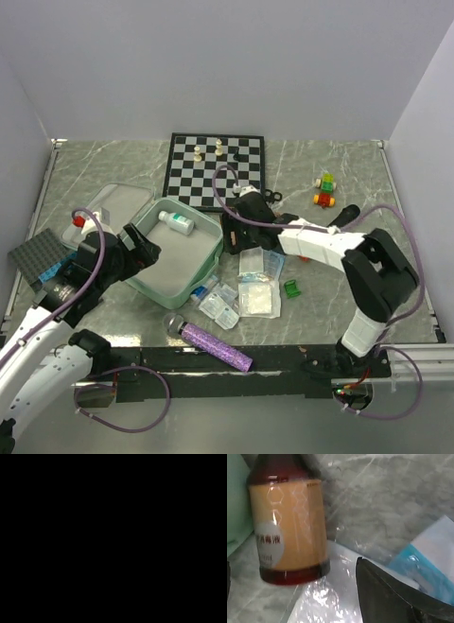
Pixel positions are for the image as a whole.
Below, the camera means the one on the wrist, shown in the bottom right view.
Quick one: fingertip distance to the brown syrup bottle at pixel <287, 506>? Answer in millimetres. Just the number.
33

